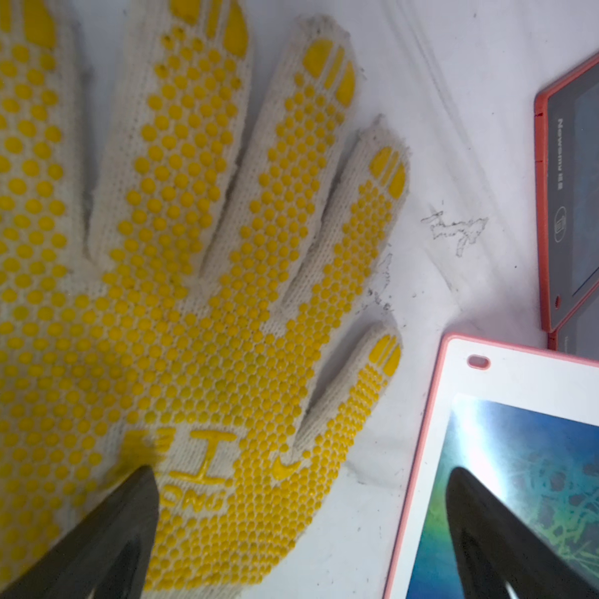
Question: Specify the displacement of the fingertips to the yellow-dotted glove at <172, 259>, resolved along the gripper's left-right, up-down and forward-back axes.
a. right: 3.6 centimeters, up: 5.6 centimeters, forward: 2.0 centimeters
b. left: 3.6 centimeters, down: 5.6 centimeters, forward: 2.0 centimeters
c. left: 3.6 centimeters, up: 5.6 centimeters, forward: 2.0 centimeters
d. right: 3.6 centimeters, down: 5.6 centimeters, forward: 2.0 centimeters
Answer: c

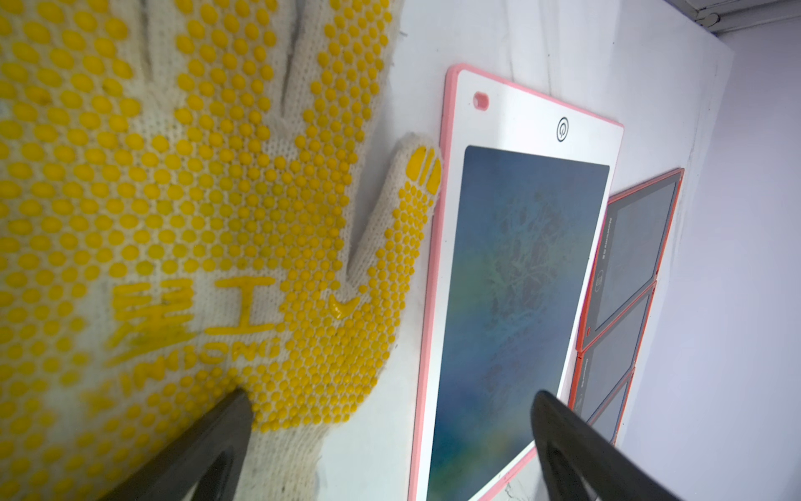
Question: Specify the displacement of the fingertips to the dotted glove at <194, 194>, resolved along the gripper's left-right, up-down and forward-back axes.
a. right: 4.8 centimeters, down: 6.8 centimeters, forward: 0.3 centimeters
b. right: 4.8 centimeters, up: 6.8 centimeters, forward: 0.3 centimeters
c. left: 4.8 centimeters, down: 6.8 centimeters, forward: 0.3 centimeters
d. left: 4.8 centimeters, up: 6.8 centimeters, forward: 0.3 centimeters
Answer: d

